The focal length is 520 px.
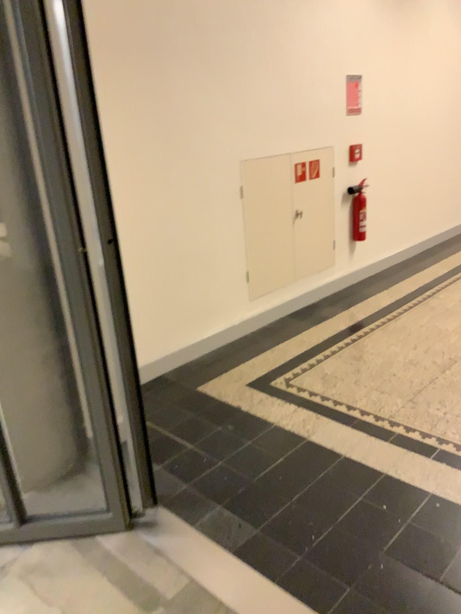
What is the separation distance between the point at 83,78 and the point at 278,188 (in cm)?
194

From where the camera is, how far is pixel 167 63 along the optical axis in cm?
292

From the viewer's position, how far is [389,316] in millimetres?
3887

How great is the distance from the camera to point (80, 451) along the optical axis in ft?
7.17

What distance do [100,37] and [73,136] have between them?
4.11 feet

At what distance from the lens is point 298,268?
165 inches

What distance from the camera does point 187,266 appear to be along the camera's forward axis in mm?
3308

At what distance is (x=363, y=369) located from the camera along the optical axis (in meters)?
3.12

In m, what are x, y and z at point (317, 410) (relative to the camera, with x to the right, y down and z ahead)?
(0.46, 0.54, 2.73)

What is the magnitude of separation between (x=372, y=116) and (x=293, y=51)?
3.98ft

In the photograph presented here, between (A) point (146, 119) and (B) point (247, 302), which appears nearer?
(A) point (146, 119)

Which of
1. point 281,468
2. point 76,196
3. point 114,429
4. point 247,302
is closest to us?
point 76,196

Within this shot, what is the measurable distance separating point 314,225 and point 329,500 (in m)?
2.62

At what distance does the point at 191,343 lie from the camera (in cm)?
347

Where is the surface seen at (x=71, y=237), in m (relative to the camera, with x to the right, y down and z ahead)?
(-0.51, -0.22, 1.65)

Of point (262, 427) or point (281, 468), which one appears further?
point (262, 427)

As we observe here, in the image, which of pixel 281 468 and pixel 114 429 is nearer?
pixel 114 429

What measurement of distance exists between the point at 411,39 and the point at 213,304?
3.19 meters

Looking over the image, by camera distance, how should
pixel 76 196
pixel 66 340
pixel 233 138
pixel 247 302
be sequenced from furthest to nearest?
pixel 247 302
pixel 233 138
pixel 66 340
pixel 76 196

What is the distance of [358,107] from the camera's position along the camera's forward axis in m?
4.34

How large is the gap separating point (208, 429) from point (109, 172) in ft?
4.85

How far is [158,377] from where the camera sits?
126 inches

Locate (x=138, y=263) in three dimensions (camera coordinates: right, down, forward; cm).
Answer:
(-53, -25, 301)
